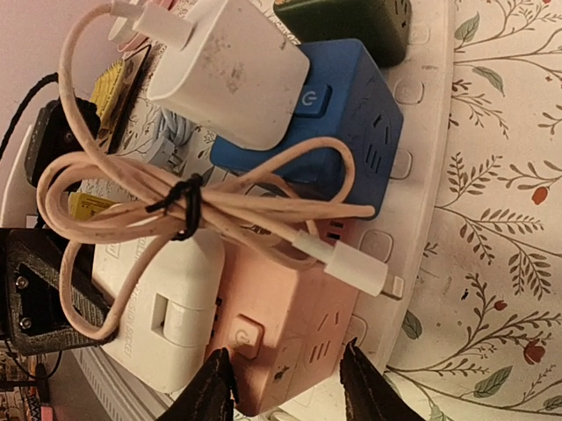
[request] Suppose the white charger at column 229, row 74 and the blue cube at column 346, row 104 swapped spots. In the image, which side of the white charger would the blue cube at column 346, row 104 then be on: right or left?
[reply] left
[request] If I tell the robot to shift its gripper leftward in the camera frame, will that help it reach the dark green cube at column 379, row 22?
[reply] no
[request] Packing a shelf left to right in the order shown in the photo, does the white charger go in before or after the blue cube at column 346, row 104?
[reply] before
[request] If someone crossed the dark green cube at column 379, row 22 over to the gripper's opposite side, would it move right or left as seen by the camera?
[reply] left
